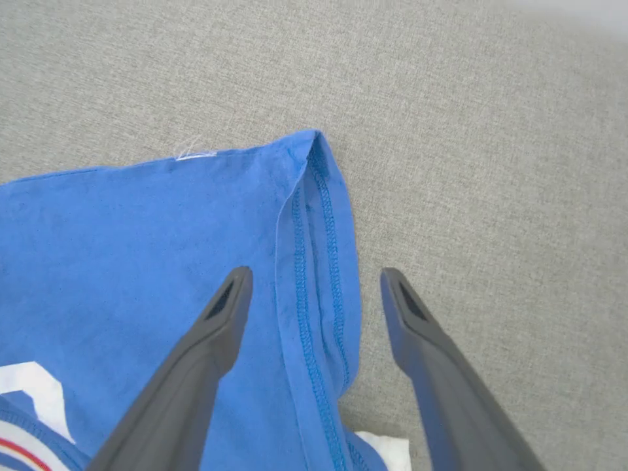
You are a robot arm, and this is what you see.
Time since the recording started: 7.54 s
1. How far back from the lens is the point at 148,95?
About 23.1 cm
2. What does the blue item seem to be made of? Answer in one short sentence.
It seems to be made of soft fabric.
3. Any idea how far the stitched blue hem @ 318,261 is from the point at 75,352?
About 15.7 cm
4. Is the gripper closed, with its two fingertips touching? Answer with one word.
No
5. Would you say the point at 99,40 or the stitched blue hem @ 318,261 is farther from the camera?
The point at 99,40
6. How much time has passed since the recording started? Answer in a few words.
7.54 s
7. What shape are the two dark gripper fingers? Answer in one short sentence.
They are long and narrow, tapering to rounded tips.
